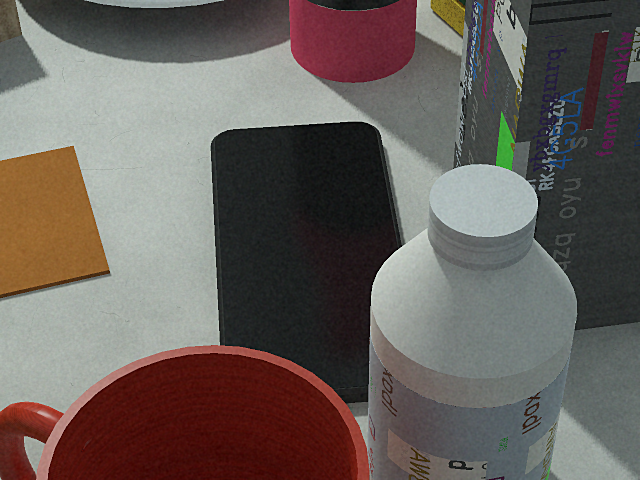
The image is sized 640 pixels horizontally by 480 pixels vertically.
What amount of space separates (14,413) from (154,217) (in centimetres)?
18.9

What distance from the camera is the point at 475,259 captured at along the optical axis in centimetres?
37.0

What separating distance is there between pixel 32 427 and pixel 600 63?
0.678 ft

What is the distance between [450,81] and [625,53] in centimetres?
20.8

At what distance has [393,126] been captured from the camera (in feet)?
1.989

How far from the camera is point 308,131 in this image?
1.940ft

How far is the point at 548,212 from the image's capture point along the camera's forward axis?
0.469 m

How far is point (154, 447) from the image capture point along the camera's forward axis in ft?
1.327

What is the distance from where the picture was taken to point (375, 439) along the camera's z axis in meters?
0.432

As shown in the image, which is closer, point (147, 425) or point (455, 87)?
point (147, 425)

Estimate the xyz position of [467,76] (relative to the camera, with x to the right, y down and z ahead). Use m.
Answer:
(0.055, -0.061, 0.501)

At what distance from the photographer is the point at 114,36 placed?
0.658 m

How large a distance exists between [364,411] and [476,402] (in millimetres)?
107

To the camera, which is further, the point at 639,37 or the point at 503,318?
the point at 639,37

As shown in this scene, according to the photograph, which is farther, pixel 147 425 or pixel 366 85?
pixel 366 85

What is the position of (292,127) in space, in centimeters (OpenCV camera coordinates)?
(-1.2, -4.9, 59.3)

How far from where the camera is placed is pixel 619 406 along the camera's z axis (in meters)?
0.490
